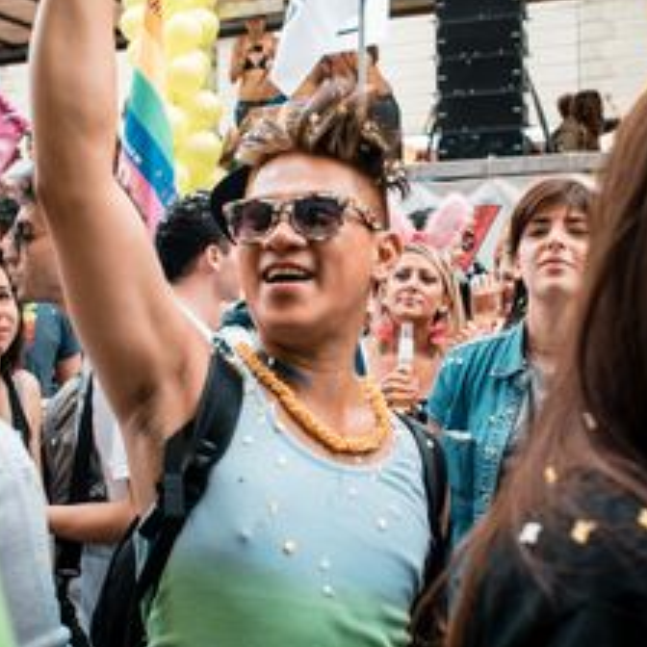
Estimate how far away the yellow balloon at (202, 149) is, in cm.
747.5
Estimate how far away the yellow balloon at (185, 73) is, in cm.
739.8
